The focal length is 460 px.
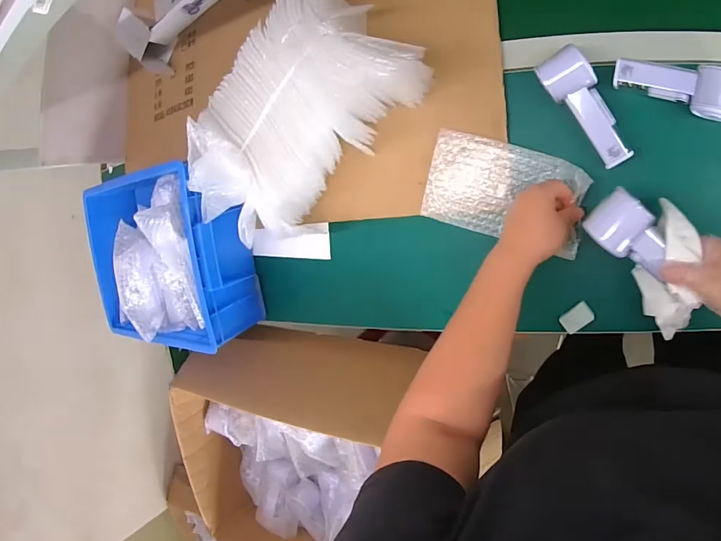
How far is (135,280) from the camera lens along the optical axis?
687 mm

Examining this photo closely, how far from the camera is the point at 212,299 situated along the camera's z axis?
69.0 cm

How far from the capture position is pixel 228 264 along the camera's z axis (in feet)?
2.342

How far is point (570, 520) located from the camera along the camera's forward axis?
206 mm

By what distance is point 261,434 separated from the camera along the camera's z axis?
835mm

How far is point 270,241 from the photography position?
30.46 inches

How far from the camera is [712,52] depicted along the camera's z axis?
14.48 inches

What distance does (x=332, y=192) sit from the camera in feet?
2.223

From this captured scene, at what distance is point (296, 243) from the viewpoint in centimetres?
73.7
